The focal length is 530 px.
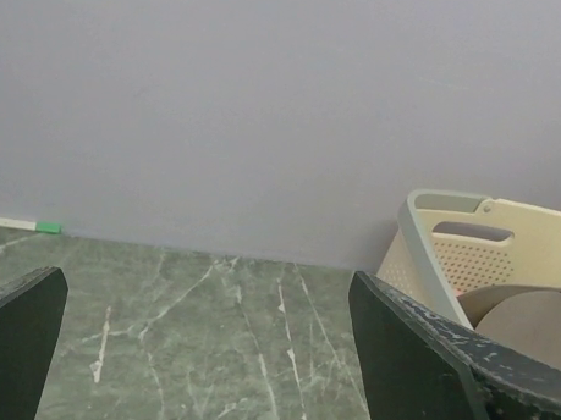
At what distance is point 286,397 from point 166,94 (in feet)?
1.214

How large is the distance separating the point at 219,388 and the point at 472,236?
15.15 inches

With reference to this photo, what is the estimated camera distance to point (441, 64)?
0.637 metres

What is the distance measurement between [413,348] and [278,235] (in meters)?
0.645

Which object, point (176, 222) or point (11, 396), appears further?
point (176, 222)

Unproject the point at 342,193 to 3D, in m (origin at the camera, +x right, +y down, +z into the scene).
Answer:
(0.081, -0.022, 0.722)

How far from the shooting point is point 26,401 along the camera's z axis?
0.118m

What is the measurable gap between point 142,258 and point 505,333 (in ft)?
1.430

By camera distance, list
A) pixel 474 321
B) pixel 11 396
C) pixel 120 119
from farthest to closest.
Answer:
pixel 120 119 > pixel 474 321 > pixel 11 396

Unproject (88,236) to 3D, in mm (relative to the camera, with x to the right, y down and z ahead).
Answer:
(-262, 36, 696)

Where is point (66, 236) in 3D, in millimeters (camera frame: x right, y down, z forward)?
(-287, 35, 681)

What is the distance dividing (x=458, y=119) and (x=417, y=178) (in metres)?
0.093

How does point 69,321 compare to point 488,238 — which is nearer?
point 69,321

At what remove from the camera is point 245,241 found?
74.3 cm

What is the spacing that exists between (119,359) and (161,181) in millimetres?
229

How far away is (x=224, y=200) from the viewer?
27.55 inches

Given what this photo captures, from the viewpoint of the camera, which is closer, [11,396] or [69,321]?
[11,396]

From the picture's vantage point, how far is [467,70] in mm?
646

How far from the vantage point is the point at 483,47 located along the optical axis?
2.077 feet

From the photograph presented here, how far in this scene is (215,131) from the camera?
2.102ft

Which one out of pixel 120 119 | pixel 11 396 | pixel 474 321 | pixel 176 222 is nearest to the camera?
pixel 11 396

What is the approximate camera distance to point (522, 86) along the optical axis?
670 mm

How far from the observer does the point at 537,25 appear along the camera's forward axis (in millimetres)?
628
